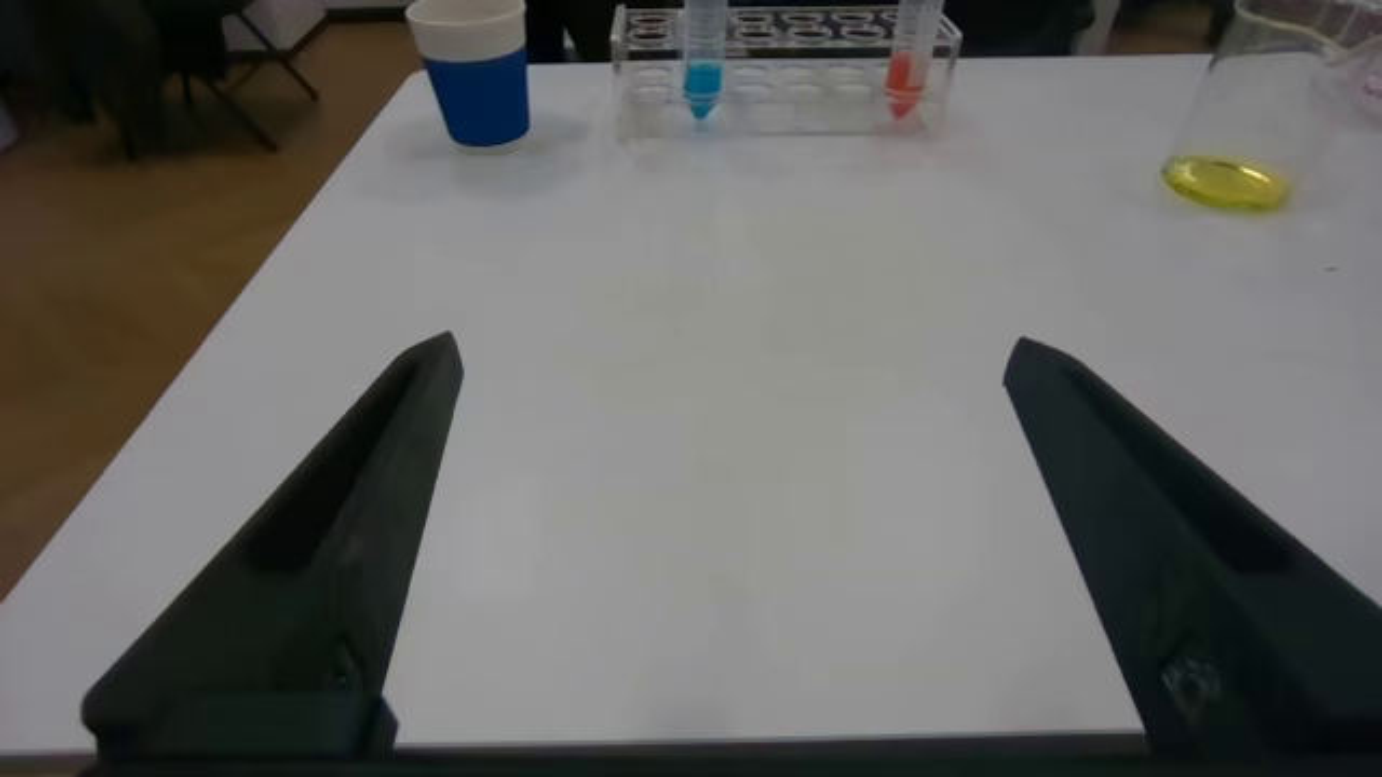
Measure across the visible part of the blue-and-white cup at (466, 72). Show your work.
True size ≈ 6.3 cm
Edge pixels: (429, 74), (526, 70)
Size in the image = √((526 - 429)² + (74 - 70)²) = 97 px
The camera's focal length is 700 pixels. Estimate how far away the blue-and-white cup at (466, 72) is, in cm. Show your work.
Distance from the camera = focal length × true size / size in the image = 700 × 6.3 / 97 = 45.5 cm
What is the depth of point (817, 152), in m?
0.496
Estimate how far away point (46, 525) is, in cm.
113.0
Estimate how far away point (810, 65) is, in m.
0.604
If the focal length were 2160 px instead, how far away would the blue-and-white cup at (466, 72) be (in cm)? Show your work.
Distance from the camera = focal length × true size / size in the image = 2160 × 6.3 / 97 = 140.3 cm
